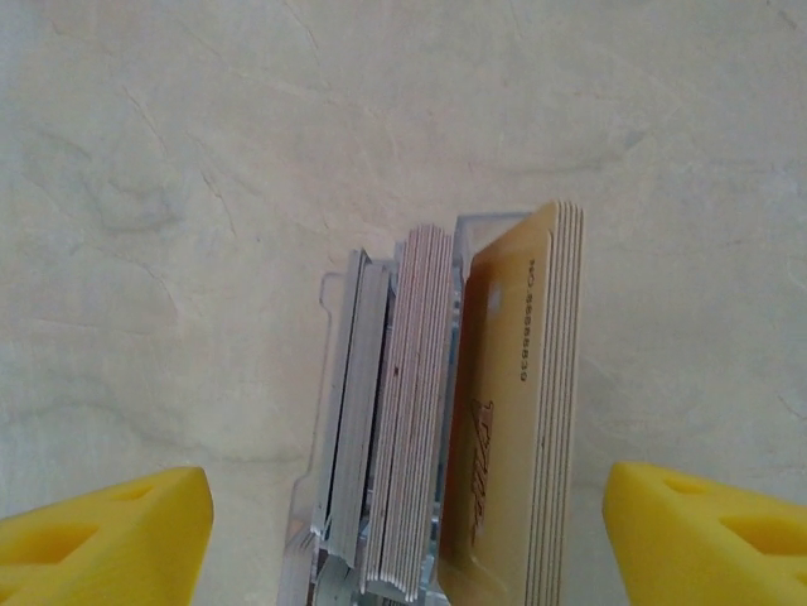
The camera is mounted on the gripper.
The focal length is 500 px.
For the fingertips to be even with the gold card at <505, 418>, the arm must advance 2 centimetres.
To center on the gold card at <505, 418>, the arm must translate right.
